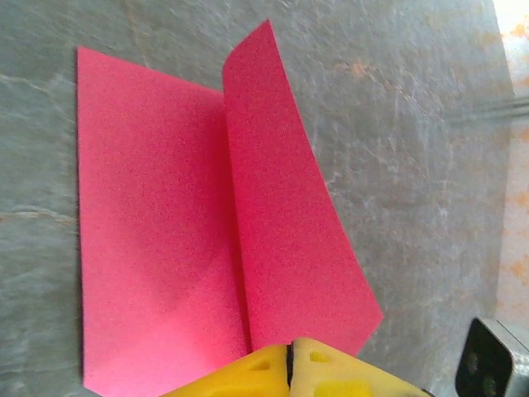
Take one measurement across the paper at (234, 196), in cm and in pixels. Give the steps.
Real size ≈ 7.3 cm
Edge pixels: (81, 236), (320, 174)
Size in pixels = √((320 - 81)² + (236 - 174)²) = 247 px
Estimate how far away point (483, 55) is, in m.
0.51
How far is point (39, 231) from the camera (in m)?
0.10
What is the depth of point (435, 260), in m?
0.36
